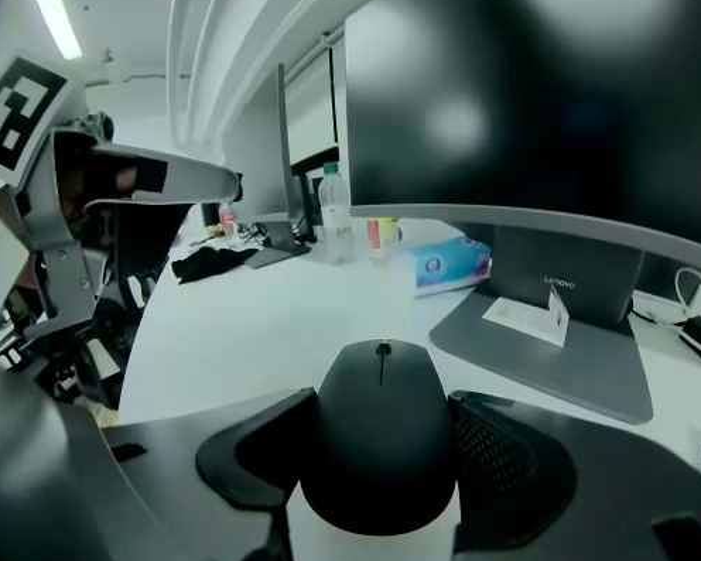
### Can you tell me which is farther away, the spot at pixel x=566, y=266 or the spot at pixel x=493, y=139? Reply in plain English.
The spot at pixel x=566, y=266 is deeper.

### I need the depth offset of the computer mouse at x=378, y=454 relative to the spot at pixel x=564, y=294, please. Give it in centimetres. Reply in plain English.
I'd say -9.5 cm.

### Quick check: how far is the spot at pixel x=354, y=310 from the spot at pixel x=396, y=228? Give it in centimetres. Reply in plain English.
Somewhere around 18.2 cm.

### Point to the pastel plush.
This image doesn't seem to have a pastel plush in it.

